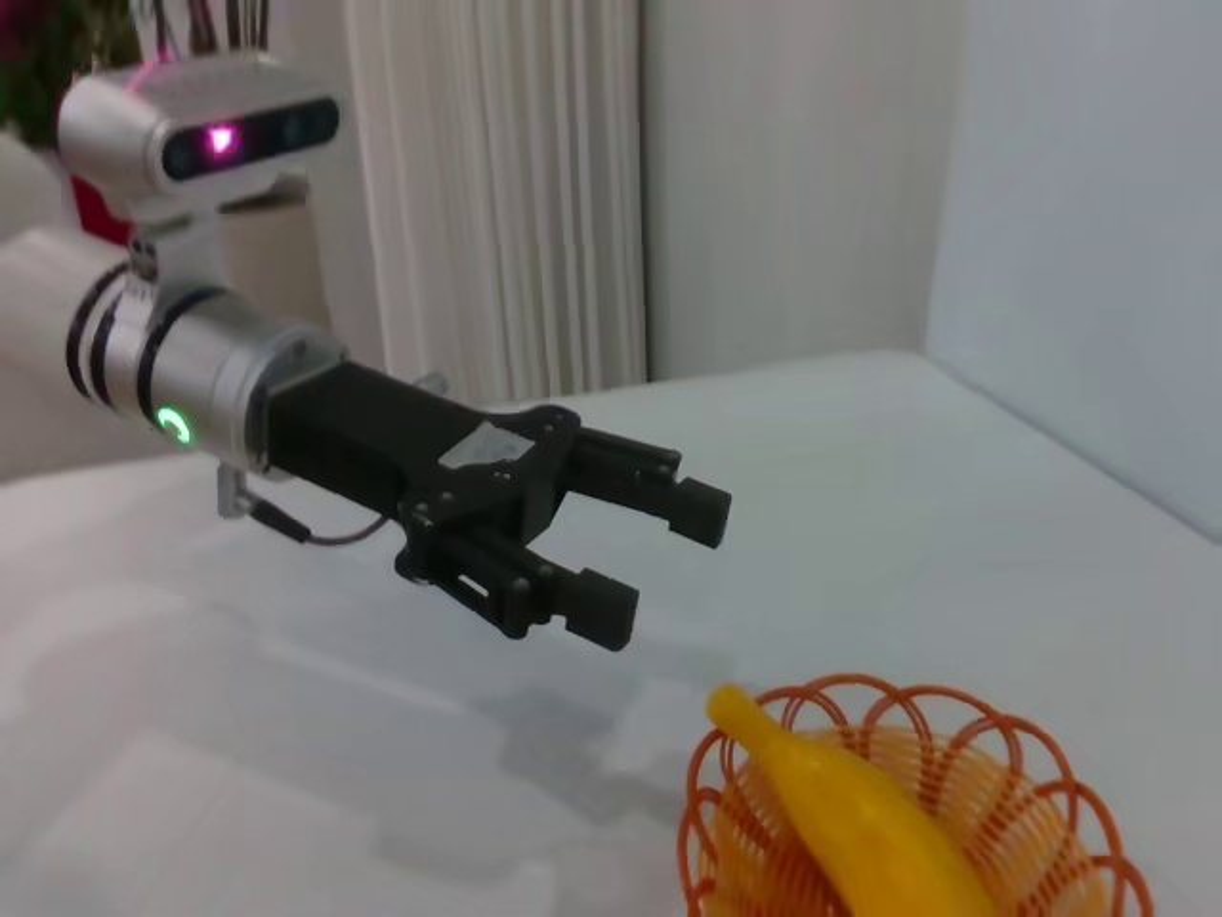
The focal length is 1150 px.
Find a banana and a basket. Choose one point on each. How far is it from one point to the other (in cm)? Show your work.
Banana: pixel (860, 814), depth ~ 34.2 cm
Basket: pixel (1041, 736), depth ~ 36.1 cm
Gap across the image ~ 6.3 cm
Depth gap = 36.1 - 34.2 = 1.9 cm
Total distance = sqrt(gap across the image**2 + depth gap**2) = sqrt(6.3**2 + 1.9**2) = 6.6 cm
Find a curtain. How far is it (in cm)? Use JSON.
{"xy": [499, 191], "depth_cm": 142.4}
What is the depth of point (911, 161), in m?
0.875
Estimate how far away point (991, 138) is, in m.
0.692
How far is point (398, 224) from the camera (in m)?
1.388
